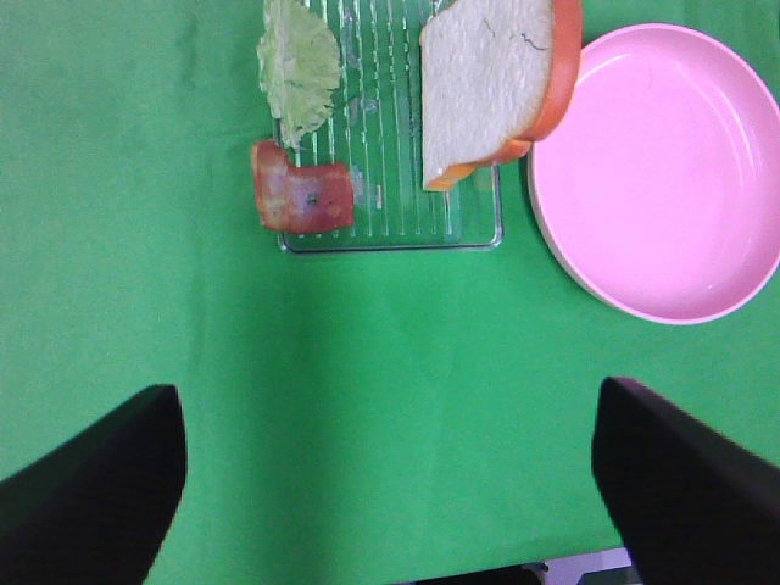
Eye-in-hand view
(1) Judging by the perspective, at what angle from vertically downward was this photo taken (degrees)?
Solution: approximately 15°
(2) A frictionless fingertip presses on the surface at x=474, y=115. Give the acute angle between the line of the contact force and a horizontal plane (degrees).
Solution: approximately 10°
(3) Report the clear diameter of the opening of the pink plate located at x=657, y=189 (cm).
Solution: approximately 20 cm
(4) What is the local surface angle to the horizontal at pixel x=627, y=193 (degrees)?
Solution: approximately 1°
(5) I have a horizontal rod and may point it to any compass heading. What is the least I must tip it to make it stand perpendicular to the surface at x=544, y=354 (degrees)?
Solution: approximately 90°
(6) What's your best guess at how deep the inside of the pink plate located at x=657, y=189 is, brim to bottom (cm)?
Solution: approximately 3 cm
